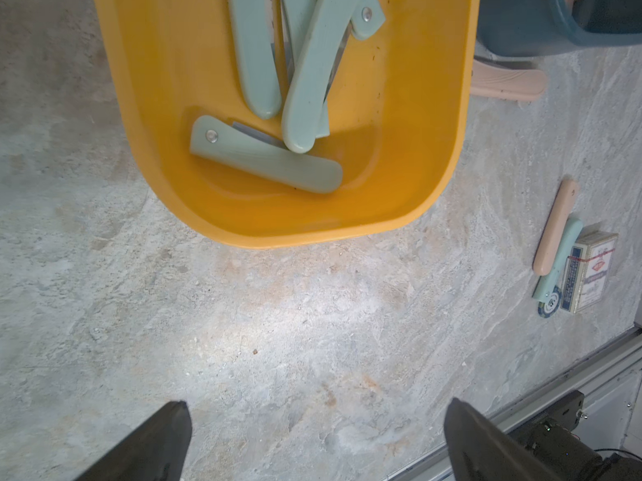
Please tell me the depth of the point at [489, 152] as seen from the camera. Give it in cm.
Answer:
Around 25.7cm.
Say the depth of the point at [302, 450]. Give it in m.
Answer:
Roughly 0.251m.
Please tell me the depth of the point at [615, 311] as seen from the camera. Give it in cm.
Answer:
Looks like 43.3cm.
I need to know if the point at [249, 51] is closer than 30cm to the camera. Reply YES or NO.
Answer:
YES
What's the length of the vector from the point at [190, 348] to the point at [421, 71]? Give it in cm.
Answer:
22.5cm or so.
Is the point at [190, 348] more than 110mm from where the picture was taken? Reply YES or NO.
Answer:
YES
